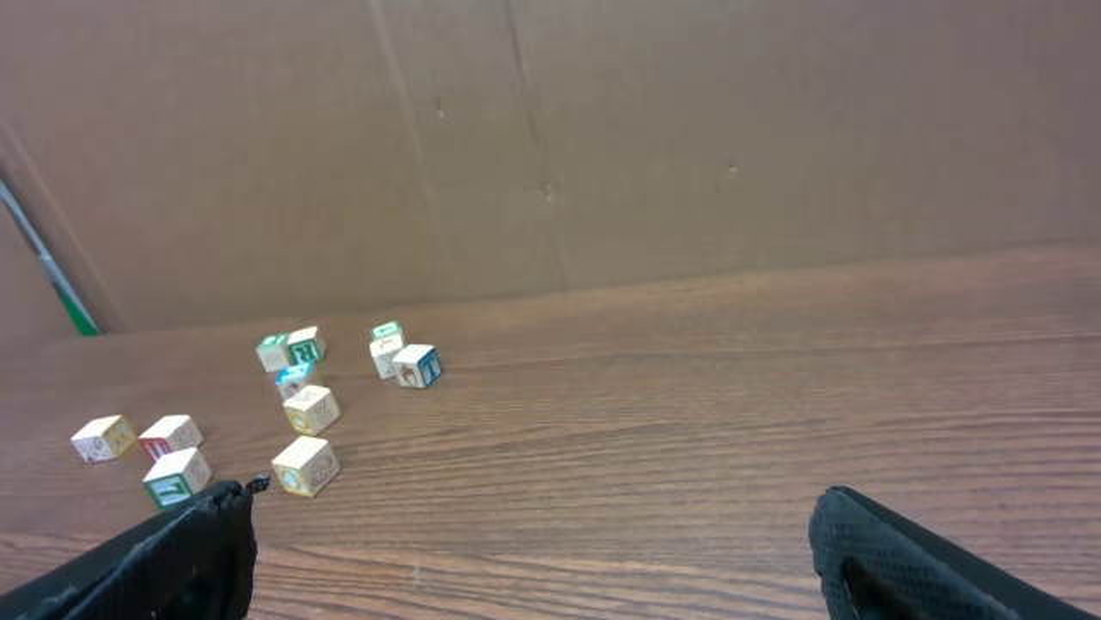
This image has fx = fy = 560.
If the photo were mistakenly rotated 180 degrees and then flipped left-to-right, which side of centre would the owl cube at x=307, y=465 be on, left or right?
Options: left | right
left
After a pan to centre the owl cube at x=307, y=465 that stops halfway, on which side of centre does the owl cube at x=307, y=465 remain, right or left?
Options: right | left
left
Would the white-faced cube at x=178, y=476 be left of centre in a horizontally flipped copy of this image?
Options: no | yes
no
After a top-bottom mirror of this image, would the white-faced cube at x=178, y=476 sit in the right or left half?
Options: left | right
left
